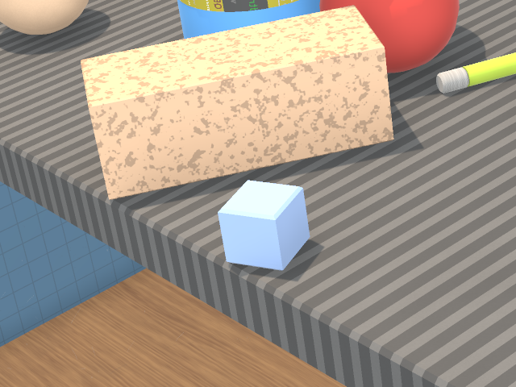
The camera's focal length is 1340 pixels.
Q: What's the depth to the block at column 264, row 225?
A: Seen from the camera, the block at column 264, row 225 lies at a depth of 53.2 centimeters.
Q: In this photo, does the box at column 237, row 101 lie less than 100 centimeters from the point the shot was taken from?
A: Yes.
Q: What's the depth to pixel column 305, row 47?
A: In this image, the depth of pixel column 305, row 47 is roughly 61.1 centimeters.
